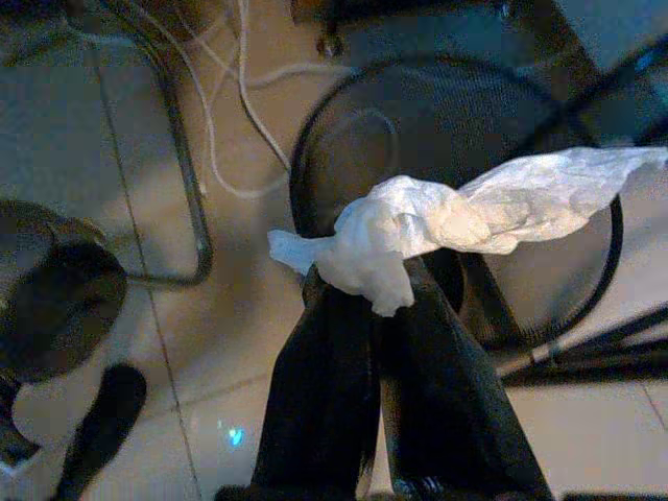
- Which is nearer to us in this shot, the surface at 518,213 or the surface at 84,143?
- the surface at 518,213
- Can you measure the surface at 518,213 to the surface at 184,217? Roughly is fine.
- around 57 cm
- Looking at this photo, what's the depth of the surface at 214,76? Roughly is fine.
- around 66 cm
- How far away from the viewer does the surface at 153,406 sit? Roughly is fine.
- around 54 cm
- How much distance separates the camera from the surface at 463,221? Roughly is fine.
- around 8 cm
